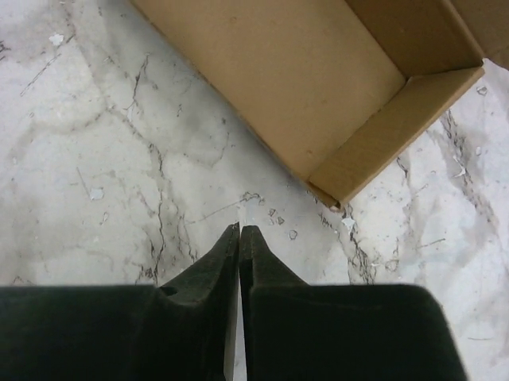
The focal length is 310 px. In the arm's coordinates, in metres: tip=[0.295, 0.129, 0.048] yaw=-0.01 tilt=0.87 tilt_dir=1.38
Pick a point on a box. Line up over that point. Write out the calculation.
Box: at (336, 81)
Where the gripper would land: (230, 221)
Offset right in the picture: about 0.062 m
Offset up in the picture: about 0.082 m
Picture right, in the arm's axes = (cos(yaw), sin(yaw)) = (cos(-0.01), sin(-0.01)) = (1.000, -0.010)
Picture up, in the arm's axes = (-sin(yaw), cos(yaw)) = (0.010, 1.000)
Move = offset right * picture right + offset up * picture up = 0.062 * (1.000, -0.010) + 0.082 * (0.010, 1.000) = (0.063, 0.081) m
Target = tip + move = (0.295, 0.129) + (0.063, 0.081) = (0.358, 0.210) m
Distance to move = sqrt(0.063^2 + 0.081^2) = 0.103 m
Already lined up (within 0.02 m)? 0.103 >= 0.02, so no
